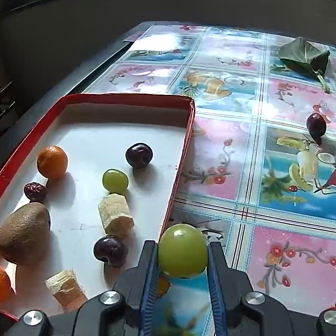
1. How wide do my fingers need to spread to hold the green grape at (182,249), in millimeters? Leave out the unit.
22
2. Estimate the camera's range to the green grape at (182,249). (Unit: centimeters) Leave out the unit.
11.0
